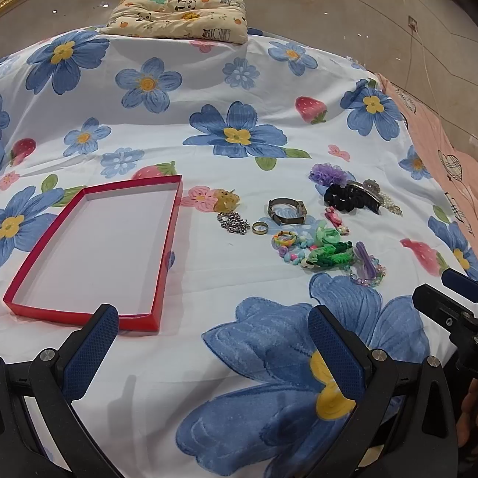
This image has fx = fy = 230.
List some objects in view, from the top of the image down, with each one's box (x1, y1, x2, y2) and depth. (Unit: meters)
purple scrunchie: [309, 163, 348, 187]; 0.421 m
red box lid: [3, 175, 182, 332]; 0.303 m
black scrunchie: [324, 184, 379, 214]; 0.374 m
wristwatch: [267, 198, 307, 225]; 0.331 m
pink hair clip: [324, 206, 350, 235]; 0.337 m
gold ring: [252, 221, 269, 235]; 0.321 m
colorful beaded bracelet: [272, 236, 317, 265]; 0.278 m
colorful beaded bracelet: [349, 256, 386, 287]; 0.241 m

